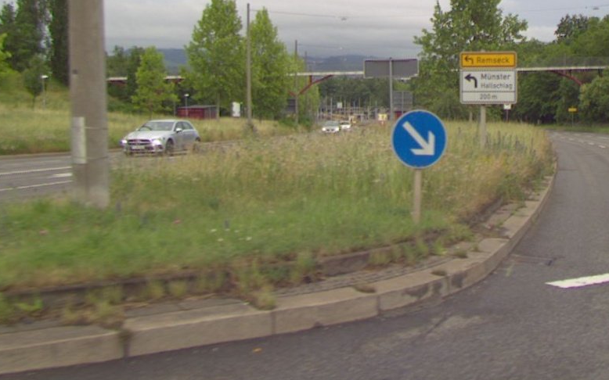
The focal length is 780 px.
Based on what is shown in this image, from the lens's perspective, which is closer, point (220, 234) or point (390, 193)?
point (220, 234)

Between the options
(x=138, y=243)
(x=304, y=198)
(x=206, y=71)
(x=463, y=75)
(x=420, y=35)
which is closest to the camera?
(x=138, y=243)

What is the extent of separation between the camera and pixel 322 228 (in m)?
7.19

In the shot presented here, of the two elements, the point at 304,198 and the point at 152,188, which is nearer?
the point at 304,198

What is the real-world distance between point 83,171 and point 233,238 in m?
3.08

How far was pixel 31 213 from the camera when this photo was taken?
8.08m

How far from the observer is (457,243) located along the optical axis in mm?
7925

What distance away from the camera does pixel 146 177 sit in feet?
36.8

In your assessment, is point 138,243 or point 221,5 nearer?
point 138,243

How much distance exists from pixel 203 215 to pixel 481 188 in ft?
13.6

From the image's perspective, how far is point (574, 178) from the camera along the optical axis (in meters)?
19.6

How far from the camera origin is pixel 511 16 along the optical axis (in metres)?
46.9

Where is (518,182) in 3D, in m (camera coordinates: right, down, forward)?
(3.78, -0.11, 13.43)

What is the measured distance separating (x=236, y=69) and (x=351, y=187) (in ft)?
191

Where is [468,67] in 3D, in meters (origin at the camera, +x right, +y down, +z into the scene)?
(3.64, -2.58, 16.75)

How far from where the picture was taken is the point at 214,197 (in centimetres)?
959

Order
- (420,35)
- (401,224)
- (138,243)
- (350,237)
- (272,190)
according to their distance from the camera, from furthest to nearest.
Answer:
(420,35)
(272,190)
(401,224)
(350,237)
(138,243)

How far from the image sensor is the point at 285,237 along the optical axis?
21.3 ft

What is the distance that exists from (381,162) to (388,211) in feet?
5.29

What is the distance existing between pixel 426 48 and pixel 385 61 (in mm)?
22193

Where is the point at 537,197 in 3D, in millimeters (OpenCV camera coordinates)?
(4042, 130, 13191)

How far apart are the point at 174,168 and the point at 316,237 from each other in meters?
5.36

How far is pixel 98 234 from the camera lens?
6.90 m
